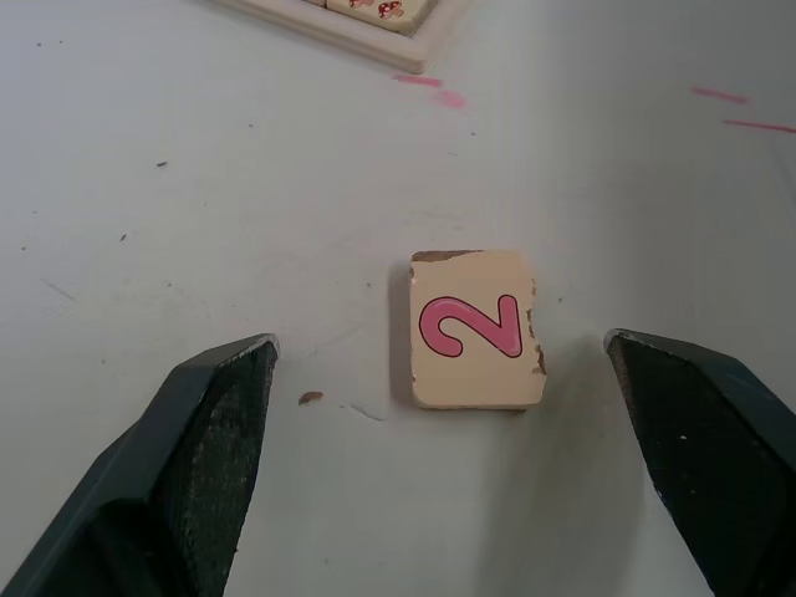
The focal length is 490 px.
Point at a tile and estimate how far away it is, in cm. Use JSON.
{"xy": [476, 351], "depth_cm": 9.9}
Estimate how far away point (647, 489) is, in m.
0.093
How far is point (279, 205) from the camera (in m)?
0.119
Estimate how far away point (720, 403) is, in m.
0.068
